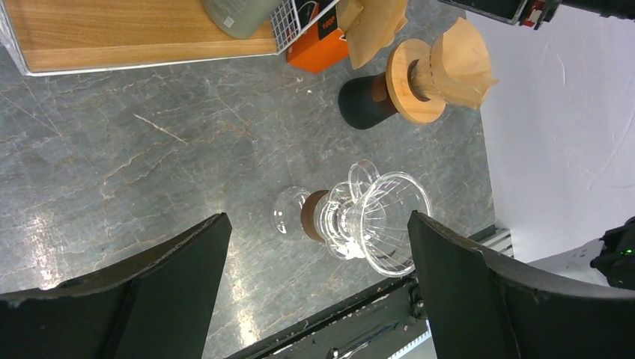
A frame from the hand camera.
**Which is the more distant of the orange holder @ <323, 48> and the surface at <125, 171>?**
My answer is the orange holder @ <323, 48>.

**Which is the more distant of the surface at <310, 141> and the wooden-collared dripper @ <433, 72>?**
My answer is the surface at <310, 141>.

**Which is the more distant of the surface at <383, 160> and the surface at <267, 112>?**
My answer is the surface at <383, 160>.

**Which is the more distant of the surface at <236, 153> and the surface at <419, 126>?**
My answer is the surface at <419, 126>.

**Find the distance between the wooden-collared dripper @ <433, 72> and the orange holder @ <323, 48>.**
Around 0.154m.

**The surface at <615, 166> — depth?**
I'd say 0.656m.

